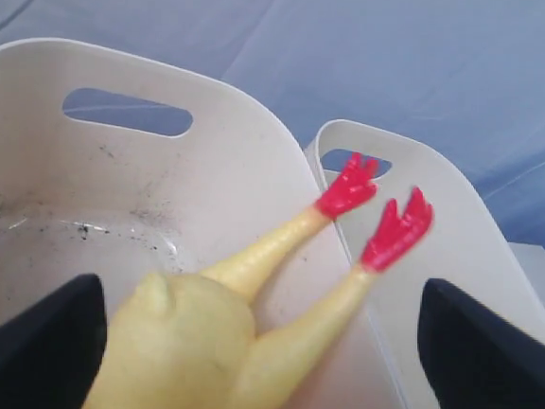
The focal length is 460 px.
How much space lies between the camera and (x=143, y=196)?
339 millimetres

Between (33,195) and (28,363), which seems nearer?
(28,363)

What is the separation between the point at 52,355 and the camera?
0.301 ft

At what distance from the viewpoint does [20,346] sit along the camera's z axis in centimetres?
8.2

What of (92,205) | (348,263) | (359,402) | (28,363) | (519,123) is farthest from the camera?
(519,123)

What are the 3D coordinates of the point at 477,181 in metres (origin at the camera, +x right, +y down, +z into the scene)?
(0.328, -0.038, 0.761)

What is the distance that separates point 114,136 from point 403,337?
0.296 meters

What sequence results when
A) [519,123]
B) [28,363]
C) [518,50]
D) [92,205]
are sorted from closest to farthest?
[28,363] → [92,205] → [518,50] → [519,123]

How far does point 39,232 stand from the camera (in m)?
0.311

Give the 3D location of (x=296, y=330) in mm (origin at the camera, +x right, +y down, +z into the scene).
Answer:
(13, 68, 256)

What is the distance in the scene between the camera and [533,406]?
0.250ft

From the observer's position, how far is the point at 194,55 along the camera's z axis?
1.391 feet

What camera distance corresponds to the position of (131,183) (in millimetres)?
324

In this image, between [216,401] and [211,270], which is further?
[211,270]

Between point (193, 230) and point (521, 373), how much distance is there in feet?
0.936

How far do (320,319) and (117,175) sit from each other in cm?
16.6

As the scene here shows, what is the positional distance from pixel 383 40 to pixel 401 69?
61 mm

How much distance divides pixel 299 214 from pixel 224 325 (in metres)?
0.071

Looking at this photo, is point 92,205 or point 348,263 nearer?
point 348,263

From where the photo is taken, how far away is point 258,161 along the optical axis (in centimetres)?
29.5

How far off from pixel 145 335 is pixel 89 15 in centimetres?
27.4

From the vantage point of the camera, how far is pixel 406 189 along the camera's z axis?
0.417 m

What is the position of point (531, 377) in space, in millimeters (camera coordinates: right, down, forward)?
(41, 27, 77)
